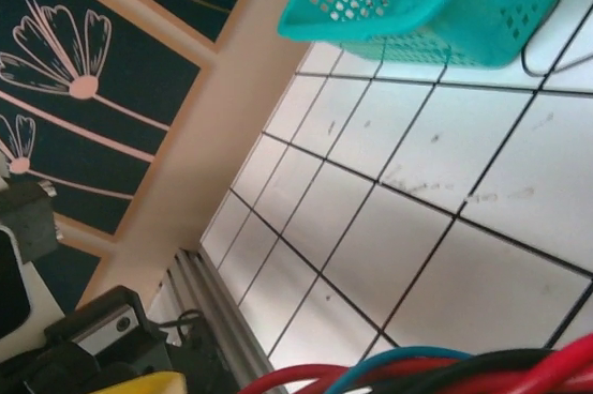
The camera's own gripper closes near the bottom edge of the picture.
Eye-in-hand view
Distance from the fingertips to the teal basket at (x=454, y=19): 0.268 metres.
